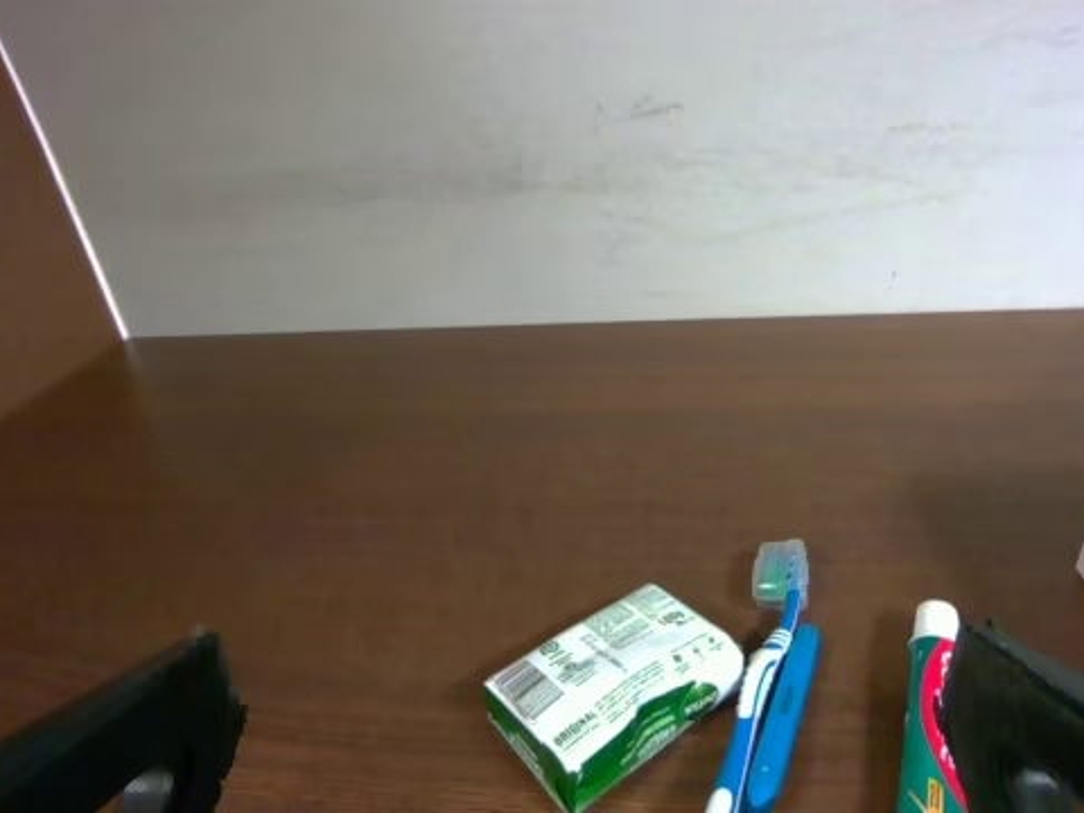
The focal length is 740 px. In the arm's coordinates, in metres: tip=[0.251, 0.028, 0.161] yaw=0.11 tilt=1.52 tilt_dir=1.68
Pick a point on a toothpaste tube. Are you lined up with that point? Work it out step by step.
Toothpaste tube: pixel (927, 777)
Where the gripper would land if lowered straight down: below the image
Offset right in the image ~ 0.097 m
Offset up in the image ~ 0.083 m
Image right, in the arm's axes = (cos(yaw), sin(yaw)) = (cos(0.11), sin(0.11)) = (0.994, 0.110)
Image up, in the arm's axes = (-sin(yaw), cos(yaw)) = (-0.110, 0.994)
Move = offset right * image right + offset up * image up = 0.097 * (0.994, 0.110) + 0.083 * (-0.110, 0.994) = (0.087, 0.093) m
New position = tip + move = (0.251, 0.028) + (0.087, 0.093) = (0.338, 0.121) m
Distance to move = sqrt(0.087**2 + 0.093**2) = 0.127 m
Lined up (within 0.02 m)? 0.127 >= 0.02, so no
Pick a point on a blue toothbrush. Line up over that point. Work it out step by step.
Blue toothbrush: pixel (782, 565)
Where the gripper would land if lowered straight down: below the image
Offset right in the image ~ 0.072 m
Offset up in the image ~ 0.189 m
Image right, in the arm's axes = (cos(yaw), sin(yaw)) = (cos(0.11), sin(0.11)) = (0.994, 0.110)
Image up, in the arm's axes = (-sin(yaw), cos(yaw)) = (-0.110, 0.994)
Move = offset right * image right + offset up * image up = 0.072 * (0.994, 0.110) + 0.189 * (-0.110, 0.994) = (0.051, 0.196) m
New position = tip + move = (0.251, 0.028) + (0.051, 0.196) = (0.302, 0.224) m
Distance to move = sqrt(0.051**2 + 0.196**2) = 0.203 m
Lined up before the move (within 0.02 m)? 0.203 >= 0.02, so no
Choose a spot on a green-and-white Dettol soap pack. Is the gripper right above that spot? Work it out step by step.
Green-and-white Dettol soap pack: pixel (606, 692)
Where the gripper would land if lowered straight down: below the image
Offset right in the image ~ -0.007 m
Offset up in the image ~ 0.109 m
Image right, in the arm's axes = (cos(yaw), sin(yaw)) = (cos(0.11), sin(0.11)) = (0.994, 0.110)
Image up, in the arm's axes = (-sin(yaw), cos(yaw)) = (-0.110, 0.994)
Move = offset right * image right + offset up * image up = -0.007 * (0.994, 0.110) + 0.109 * (-0.110, 0.994) = (-0.019, 0.108) m
New position = tip + move = (0.251, 0.028) + (-0.019, 0.108) = (0.232, 0.136) m
Distance to move = sqrt((-0.019)**2 + 0.108**2) = 0.110 m
Lined up (within 0.02 m)? 0.110 >= 0.02, so no
